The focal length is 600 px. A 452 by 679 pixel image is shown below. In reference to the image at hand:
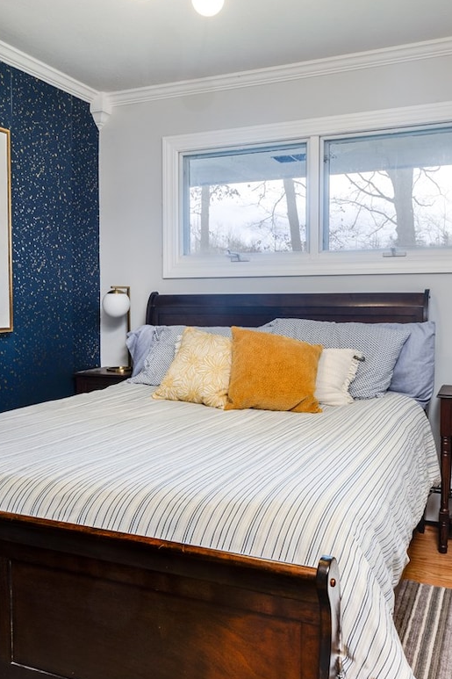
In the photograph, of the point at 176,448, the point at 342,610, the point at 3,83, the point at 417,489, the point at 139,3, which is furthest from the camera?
the point at 3,83

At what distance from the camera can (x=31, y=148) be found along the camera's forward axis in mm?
3426

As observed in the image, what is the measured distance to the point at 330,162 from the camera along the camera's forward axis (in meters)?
3.56

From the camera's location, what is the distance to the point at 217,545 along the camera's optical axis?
134 centimetres

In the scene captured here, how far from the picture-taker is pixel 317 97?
349 cm

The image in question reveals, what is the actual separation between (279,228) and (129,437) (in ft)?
6.72

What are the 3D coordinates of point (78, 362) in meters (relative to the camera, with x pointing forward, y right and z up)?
(3.93, -0.97, -0.15)

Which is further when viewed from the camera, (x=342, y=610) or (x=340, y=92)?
(x=340, y=92)

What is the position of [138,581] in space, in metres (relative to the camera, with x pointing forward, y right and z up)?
(1.37, -0.20, -0.55)

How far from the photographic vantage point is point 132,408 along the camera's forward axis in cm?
264

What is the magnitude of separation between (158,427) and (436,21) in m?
2.40

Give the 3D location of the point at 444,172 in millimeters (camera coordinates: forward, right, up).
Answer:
(3314, 1210, 924)

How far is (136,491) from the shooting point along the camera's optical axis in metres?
1.47

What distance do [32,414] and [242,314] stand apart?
4.96 ft

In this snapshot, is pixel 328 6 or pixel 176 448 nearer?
pixel 176 448

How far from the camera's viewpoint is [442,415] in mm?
2879

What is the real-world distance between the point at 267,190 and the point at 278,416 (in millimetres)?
1779

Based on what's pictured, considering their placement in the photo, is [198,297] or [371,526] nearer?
[371,526]

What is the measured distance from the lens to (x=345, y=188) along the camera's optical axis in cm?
353

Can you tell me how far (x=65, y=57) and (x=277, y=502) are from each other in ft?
9.71

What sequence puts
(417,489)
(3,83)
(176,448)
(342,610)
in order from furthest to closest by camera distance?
(3,83) > (417,489) > (176,448) > (342,610)

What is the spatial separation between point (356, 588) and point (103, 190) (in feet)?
11.2

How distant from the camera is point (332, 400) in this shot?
109 inches
